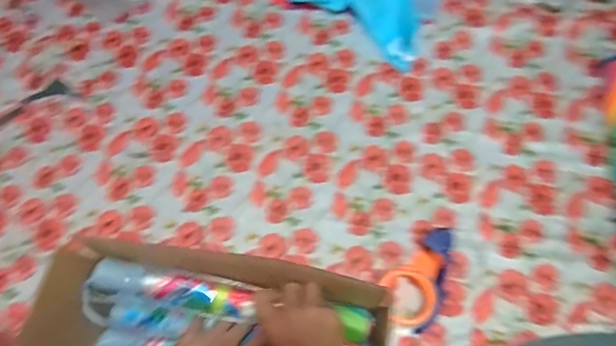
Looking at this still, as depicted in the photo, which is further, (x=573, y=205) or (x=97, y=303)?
(x=573, y=205)

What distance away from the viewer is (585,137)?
0.718 meters

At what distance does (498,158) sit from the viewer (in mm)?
706

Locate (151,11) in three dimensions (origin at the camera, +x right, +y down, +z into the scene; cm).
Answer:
(-31.3, -32.3, 84.6)

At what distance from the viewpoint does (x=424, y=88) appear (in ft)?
2.495

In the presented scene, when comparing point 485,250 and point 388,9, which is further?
point 388,9

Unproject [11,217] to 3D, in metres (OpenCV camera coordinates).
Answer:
(-0.477, 0.071, 0.682)

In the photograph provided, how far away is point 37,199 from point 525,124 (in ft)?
2.709

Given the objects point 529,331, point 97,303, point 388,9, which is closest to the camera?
point 97,303

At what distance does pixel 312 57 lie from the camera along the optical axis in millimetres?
798

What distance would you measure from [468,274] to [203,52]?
60.8 centimetres

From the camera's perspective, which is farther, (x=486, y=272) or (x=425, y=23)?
(x=425, y=23)

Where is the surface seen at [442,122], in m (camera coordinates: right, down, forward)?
(0.233, -0.088, 0.734)

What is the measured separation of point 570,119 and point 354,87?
37.5cm

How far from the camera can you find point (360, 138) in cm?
72.7

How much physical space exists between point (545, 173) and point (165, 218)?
0.620 metres

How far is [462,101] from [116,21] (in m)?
0.681

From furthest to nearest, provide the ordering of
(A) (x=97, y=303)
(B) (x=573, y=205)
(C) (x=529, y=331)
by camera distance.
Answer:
(B) (x=573, y=205) > (C) (x=529, y=331) > (A) (x=97, y=303)

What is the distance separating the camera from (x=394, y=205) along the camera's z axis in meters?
0.676

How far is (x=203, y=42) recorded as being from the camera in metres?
0.817

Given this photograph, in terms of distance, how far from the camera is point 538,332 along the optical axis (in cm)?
60.5

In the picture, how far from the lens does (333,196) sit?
26.95 inches

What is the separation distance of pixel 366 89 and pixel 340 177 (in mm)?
180
